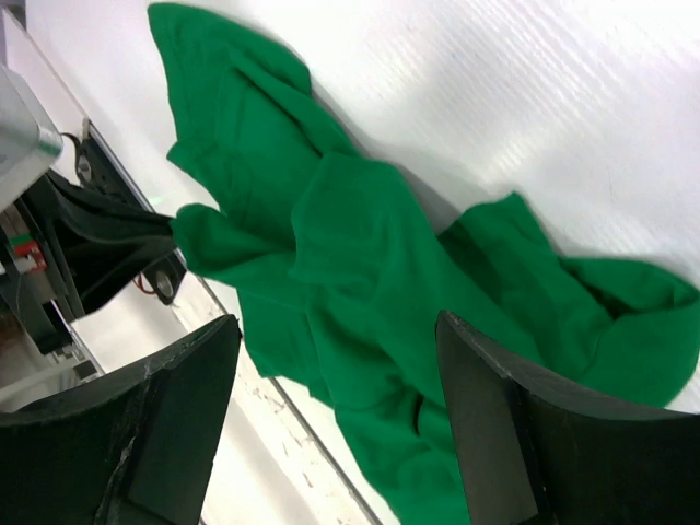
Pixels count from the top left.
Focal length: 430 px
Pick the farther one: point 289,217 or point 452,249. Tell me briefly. That's point 289,217.
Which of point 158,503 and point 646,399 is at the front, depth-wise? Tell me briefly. Point 158,503.
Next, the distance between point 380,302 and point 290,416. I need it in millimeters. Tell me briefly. It's about 236 millimeters.
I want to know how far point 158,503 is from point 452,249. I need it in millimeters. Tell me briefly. approx 184 millimeters
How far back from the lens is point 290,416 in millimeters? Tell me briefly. 406 millimeters from the camera.
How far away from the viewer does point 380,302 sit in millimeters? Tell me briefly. Depth: 218 millimeters.
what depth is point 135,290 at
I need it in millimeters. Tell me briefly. Roughly 556 millimeters.
